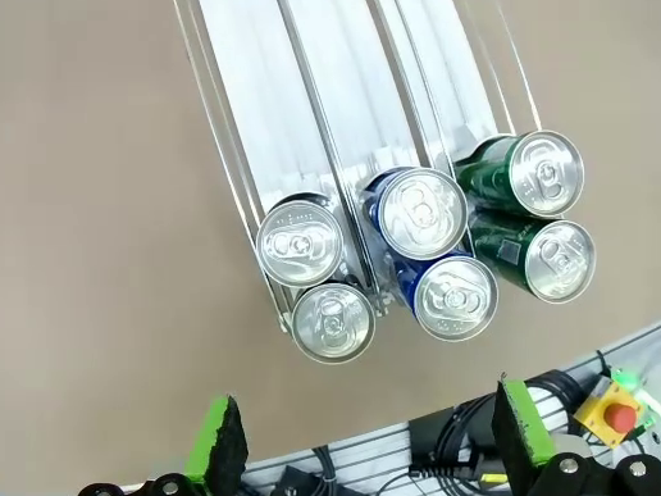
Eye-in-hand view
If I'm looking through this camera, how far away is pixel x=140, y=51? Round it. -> 37cm.
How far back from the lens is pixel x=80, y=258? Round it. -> 40cm.
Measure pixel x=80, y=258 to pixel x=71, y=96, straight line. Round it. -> 15cm.
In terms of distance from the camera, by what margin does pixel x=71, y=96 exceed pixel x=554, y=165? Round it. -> 12cm.
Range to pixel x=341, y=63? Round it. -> 37cm.
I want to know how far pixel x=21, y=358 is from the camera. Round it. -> 41cm.
